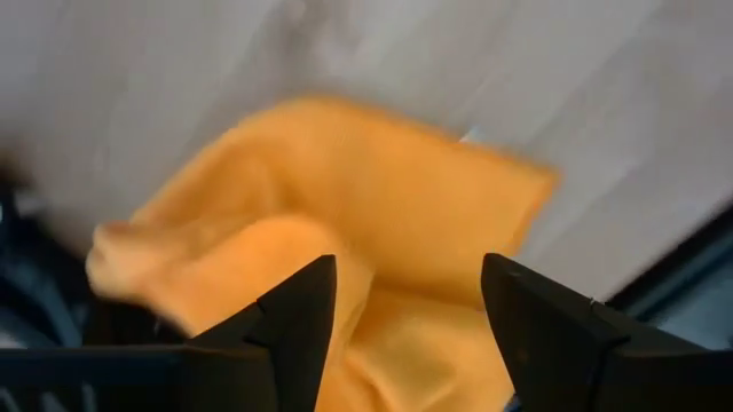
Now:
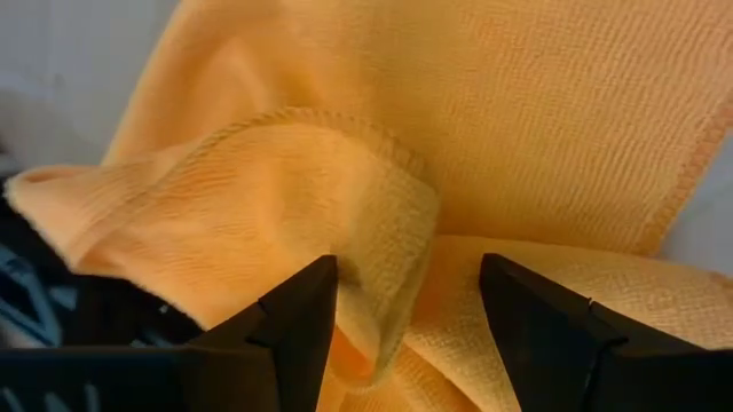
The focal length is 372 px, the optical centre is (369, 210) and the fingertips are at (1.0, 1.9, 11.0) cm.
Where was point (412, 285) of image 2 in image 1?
[351, 323]
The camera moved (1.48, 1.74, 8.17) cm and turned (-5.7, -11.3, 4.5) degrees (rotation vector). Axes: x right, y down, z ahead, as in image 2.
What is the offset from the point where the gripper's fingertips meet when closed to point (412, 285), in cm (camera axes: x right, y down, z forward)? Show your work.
Match in image 1: (351, 323)
Lens distortion: small, but the parallax is too slight for a reliable depth
Depth ~ 10.2 cm
Right of the camera = (x - centre x) * depth / focal length = (412 - 369) * 10.2 / 372 = 1.2 cm
Down from the camera = (y - centre y) * depth / focal length = (285 - 210) * 10.2 / 372 = 2.1 cm
Offset = (right, down, depth) - fingertips = (1.2, 2.1, 10.2) - (1.0, 1.9, 11.0) = (0.2, 0.2, -0.8) cm
Between the fingers? yes
